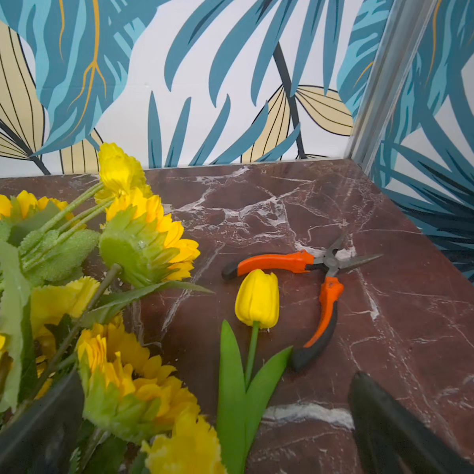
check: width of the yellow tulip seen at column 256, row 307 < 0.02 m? Nope.
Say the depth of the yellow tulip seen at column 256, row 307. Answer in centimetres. 21.3
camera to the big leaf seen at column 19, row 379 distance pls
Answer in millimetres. 141
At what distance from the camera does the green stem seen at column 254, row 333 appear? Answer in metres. 0.210
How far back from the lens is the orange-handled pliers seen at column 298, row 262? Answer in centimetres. 26.3
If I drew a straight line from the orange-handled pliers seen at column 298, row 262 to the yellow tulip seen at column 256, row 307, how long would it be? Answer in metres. 0.076
